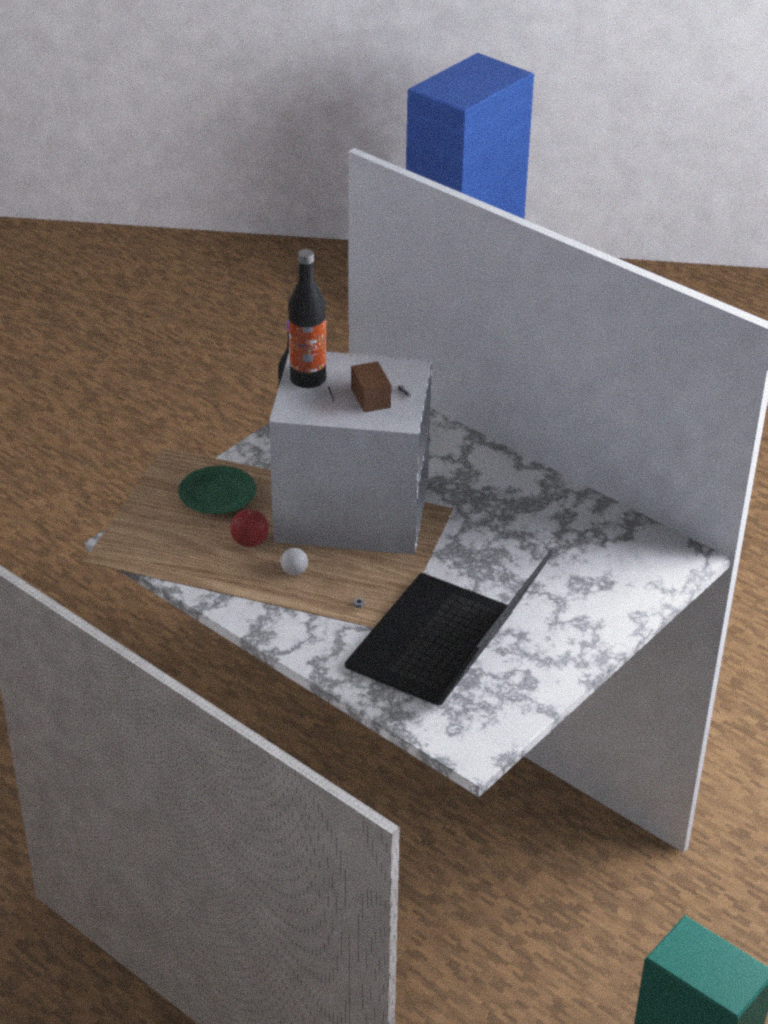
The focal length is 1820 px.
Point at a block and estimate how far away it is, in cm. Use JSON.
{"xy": [371, 386], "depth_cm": 368.1}
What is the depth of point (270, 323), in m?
6.253
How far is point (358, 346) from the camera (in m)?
4.338
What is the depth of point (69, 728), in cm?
375.8
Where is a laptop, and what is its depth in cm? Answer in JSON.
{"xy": [432, 636], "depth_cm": 364.0}
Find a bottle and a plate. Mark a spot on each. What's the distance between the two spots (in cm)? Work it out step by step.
Bottle: pixel (307, 327), depth: about 367.9 cm
Plate: pixel (217, 489), depth: about 401.3 cm
Gap in the image plane: about 38.7 cm
Depth gap = 401.3 - 367.9 = 33.4 cm
Distance = sqrt(gap in the image plane^2 + depth gap^2) = sqrt(38.7^2 + 33.4^2) = 51.1 cm
